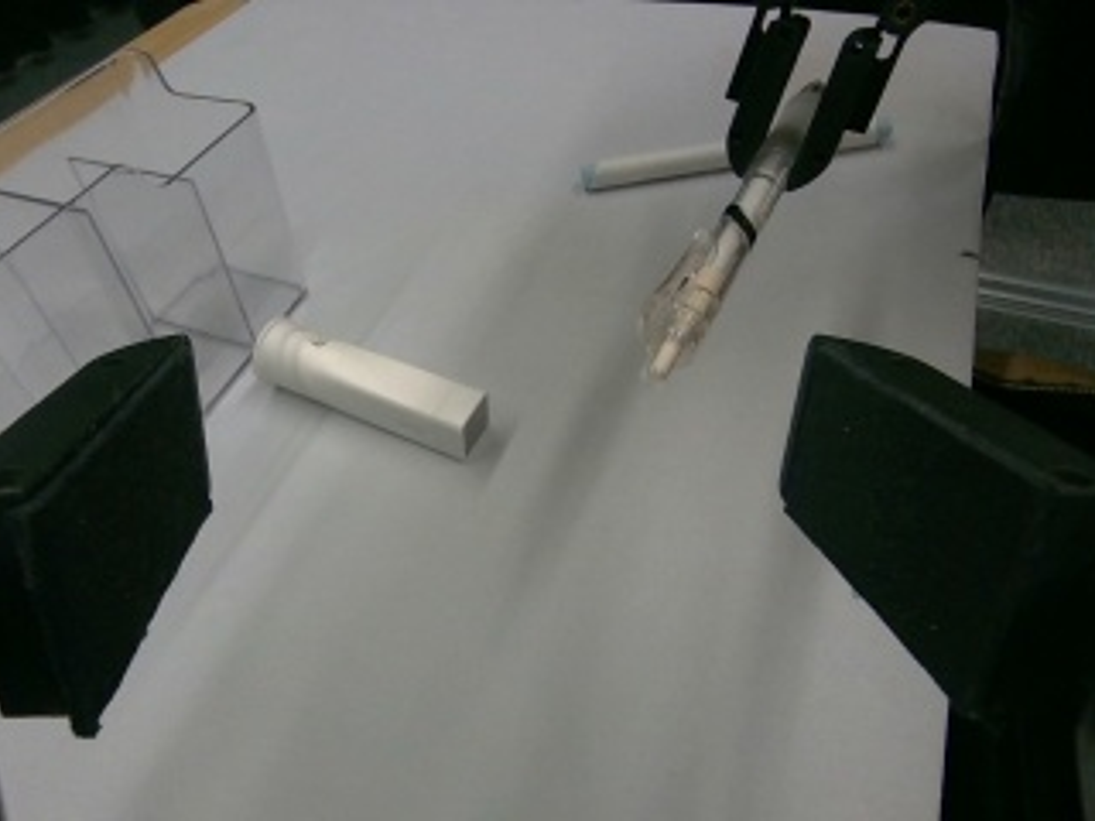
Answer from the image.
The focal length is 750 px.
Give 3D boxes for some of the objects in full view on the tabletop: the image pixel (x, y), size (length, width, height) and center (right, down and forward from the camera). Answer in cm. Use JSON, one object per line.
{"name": "white rectangular tube", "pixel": [443, 415], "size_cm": [9.1, 2.1, 2.4], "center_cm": [-6.3, -0.5, 26.2]}

